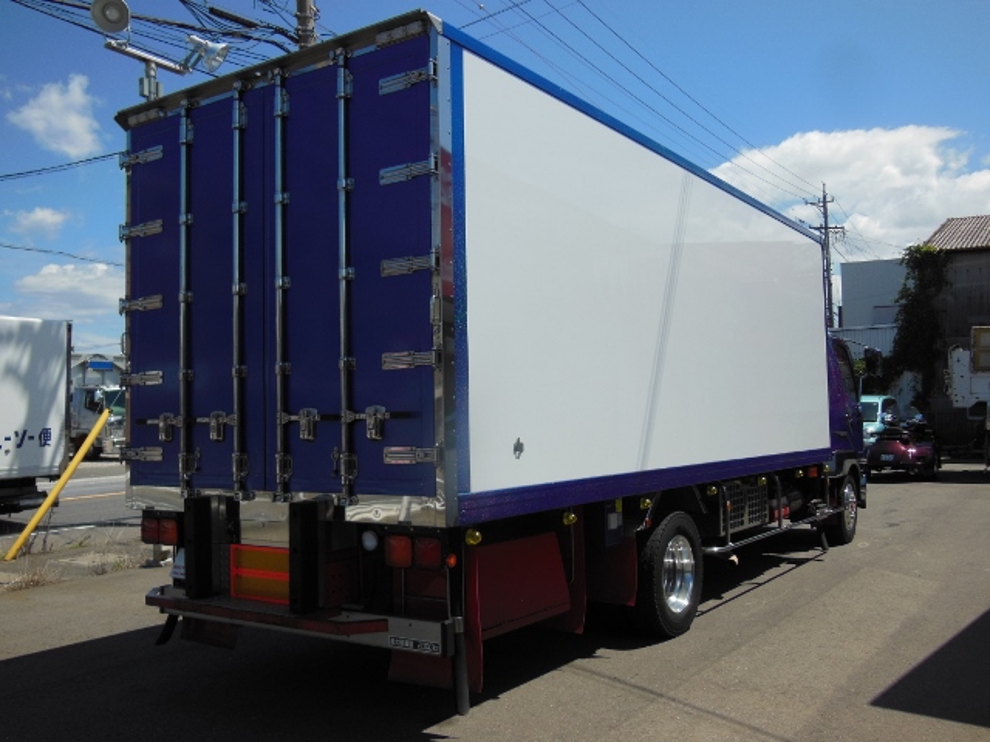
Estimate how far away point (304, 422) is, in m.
4.96
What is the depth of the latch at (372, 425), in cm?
468.9
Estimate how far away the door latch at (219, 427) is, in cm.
523.5
